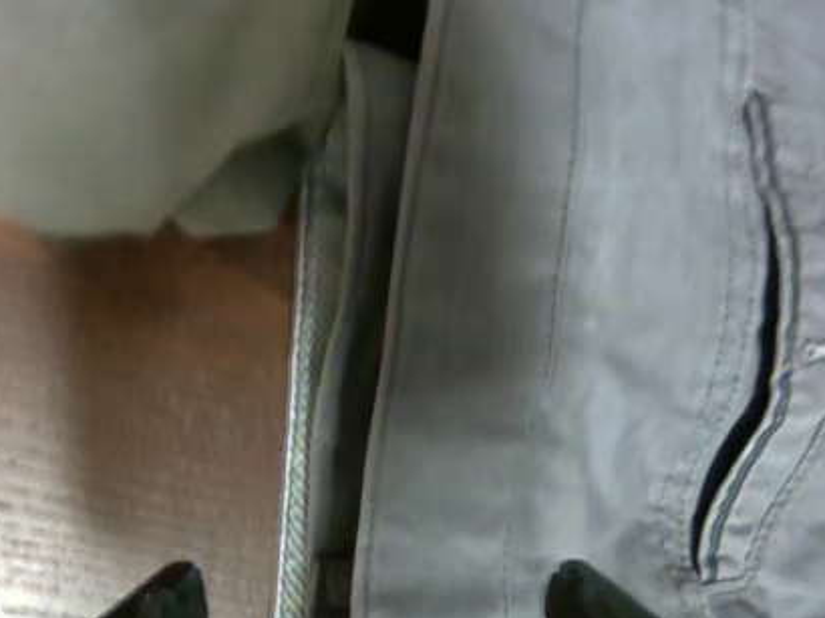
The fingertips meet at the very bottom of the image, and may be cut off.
* **gripper approach offset of the grey fabric at (67, 107):** 0.05 m
* **the grey fabric at (67, 107) L-R distance from jaws:** Left: 0.05 m
* **wrist image vertical delta from the tool axis to the grey fabric at (67, 107):** Up: 0.06 m
